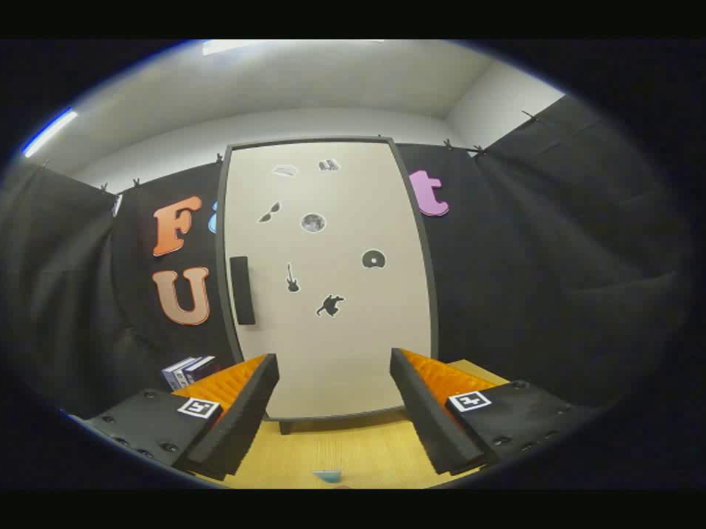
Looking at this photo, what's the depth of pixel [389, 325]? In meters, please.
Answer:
Approx. 0.32 m
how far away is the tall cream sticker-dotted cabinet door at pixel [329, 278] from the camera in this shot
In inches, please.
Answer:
Approx. 12 in
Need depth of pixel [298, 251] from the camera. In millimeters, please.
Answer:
Approx. 308 mm
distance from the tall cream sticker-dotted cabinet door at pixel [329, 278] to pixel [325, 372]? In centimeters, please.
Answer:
Approx. 16 cm
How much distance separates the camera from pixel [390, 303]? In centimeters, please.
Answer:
Approx. 32 cm
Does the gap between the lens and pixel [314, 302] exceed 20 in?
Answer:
No
